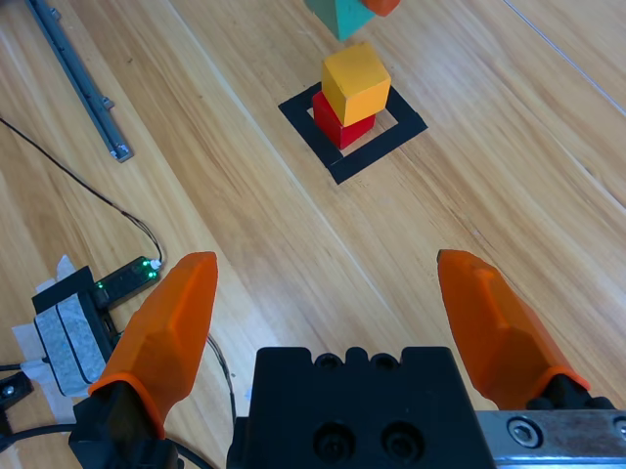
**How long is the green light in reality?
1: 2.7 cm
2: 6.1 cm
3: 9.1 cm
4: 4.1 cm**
2

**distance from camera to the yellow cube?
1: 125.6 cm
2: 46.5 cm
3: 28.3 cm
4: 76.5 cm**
3

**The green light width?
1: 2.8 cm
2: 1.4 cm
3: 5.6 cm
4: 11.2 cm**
1

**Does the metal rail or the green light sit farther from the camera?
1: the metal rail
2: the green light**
1

